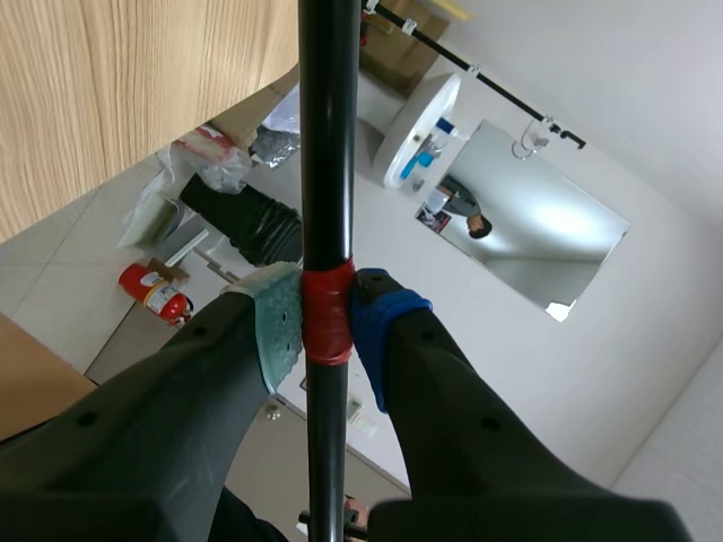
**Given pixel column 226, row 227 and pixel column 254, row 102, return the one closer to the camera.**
Pixel column 254, row 102.

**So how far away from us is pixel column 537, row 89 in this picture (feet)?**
6.9 ft.

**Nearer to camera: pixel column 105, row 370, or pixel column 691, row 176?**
Pixel column 691, row 176.

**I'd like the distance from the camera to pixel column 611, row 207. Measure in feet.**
7.3 ft.

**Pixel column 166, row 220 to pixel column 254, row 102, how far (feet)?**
2.3 ft.

